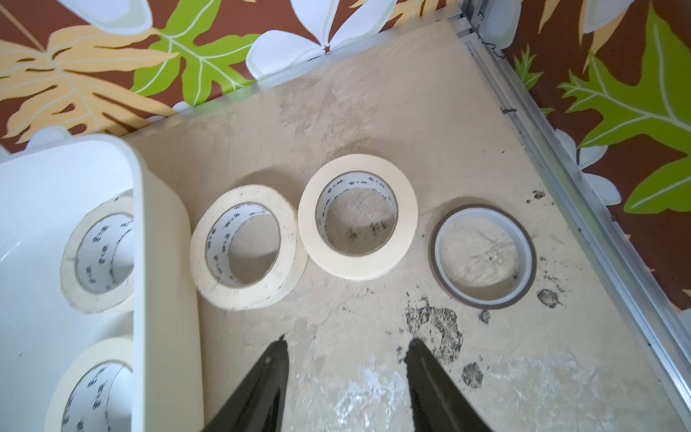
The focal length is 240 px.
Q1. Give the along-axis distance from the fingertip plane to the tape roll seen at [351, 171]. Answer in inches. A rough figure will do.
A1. About 7 inches.

